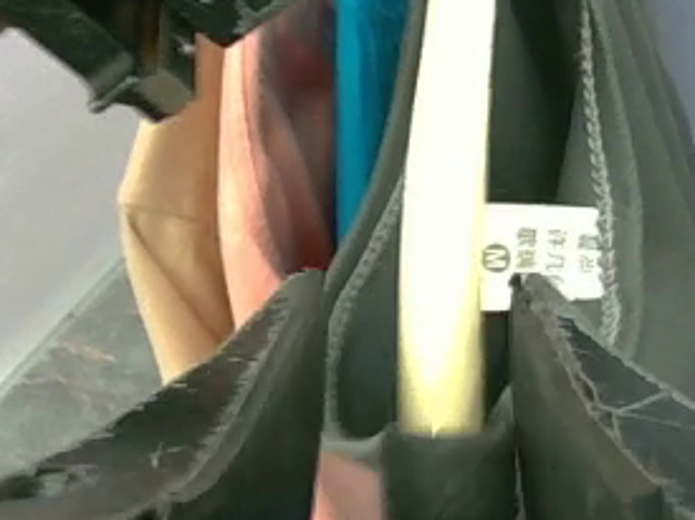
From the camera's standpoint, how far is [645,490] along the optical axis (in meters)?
0.071

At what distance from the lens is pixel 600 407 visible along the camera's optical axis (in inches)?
3.68

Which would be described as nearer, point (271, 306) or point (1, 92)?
point (271, 306)

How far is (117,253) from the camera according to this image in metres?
0.947

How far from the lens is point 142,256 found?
1.123 ft

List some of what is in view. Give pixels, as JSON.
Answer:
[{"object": "collar fabric", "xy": [569, 66]}, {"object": "white label", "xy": [537, 261]}]

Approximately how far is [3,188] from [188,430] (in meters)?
0.866

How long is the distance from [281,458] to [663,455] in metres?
0.032

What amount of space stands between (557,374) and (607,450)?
2.0 centimetres

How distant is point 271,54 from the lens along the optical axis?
33.2 centimetres

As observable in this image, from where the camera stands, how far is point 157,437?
0.294 ft

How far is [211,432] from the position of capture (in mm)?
90

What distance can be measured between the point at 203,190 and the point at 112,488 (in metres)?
0.270

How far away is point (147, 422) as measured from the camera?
93 mm

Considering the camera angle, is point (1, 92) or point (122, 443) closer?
point (122, 443)

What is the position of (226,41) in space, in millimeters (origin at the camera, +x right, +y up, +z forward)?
(-22, 40, 181)

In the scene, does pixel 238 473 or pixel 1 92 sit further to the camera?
pixel 1 92

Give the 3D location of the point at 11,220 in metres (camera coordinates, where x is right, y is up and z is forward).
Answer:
(-0.303, 0.037, 0.921)
